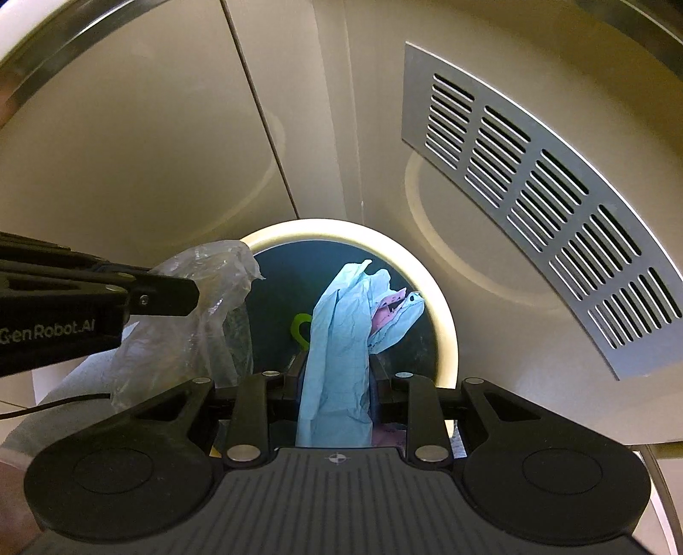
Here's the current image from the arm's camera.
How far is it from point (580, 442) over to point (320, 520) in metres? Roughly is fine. I'd say 0.05 m.
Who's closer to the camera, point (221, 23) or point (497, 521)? That's point (497, 521).
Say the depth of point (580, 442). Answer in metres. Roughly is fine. That's 0.05 m.
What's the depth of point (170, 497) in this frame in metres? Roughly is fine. Its depth is about 0.04 m.
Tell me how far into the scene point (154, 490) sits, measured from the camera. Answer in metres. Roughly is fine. I'd estimate 0.04 m.
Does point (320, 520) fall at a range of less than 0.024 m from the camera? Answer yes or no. no
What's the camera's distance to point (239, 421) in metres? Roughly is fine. Somewhere near 0.07 m.
